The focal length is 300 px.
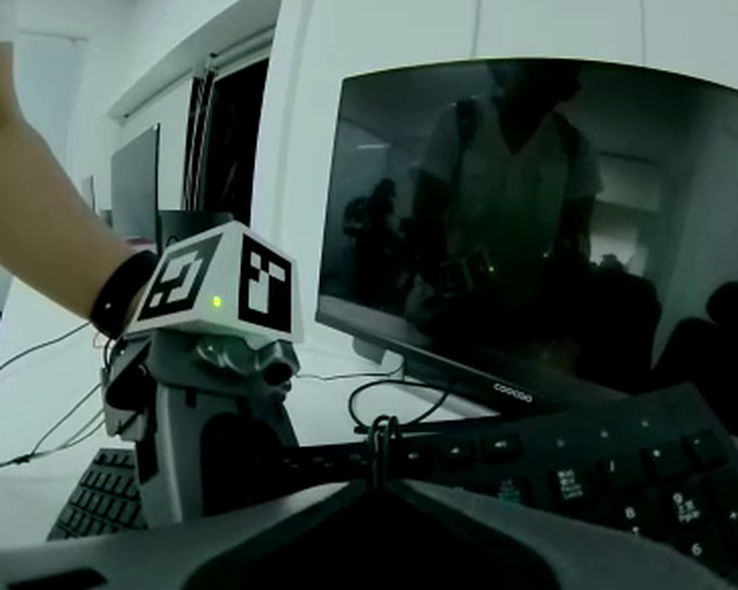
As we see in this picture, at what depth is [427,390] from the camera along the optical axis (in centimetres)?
49.9

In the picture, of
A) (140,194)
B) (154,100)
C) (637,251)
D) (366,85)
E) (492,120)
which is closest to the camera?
(637,251)

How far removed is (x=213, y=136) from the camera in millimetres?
1402

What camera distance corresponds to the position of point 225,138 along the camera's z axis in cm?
144.9

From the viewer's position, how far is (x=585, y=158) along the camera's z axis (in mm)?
249

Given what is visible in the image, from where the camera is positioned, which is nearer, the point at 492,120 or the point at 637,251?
the point at 637,251

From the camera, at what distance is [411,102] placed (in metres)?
0.350

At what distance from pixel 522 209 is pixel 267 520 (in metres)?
0.328

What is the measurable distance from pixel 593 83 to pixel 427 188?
0.691 feet

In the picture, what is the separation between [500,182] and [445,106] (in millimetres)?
115

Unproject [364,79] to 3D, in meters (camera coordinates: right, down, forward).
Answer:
(-0.007, -0.300, 0.385)

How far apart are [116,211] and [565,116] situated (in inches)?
53.90

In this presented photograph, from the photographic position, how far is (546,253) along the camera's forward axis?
0.282 m

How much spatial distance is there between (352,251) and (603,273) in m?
0.307

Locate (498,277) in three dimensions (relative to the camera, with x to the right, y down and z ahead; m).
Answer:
(0.139, -0.020, 0.315)

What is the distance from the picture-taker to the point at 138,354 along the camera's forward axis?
135mm

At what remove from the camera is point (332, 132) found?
69.9 cm

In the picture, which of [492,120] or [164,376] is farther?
[492,120]

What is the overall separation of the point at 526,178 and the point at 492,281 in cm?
11.4

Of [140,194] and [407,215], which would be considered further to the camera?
[140,194]

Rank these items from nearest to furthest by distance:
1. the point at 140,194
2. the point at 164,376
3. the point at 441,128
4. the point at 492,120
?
the point at 164,376
the point at 492,120
the point at 441,128
the point at 140,194

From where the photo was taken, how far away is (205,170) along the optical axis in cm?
143.5

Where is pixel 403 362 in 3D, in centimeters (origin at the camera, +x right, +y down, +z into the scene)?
(5.9, 11.7, 51.5)
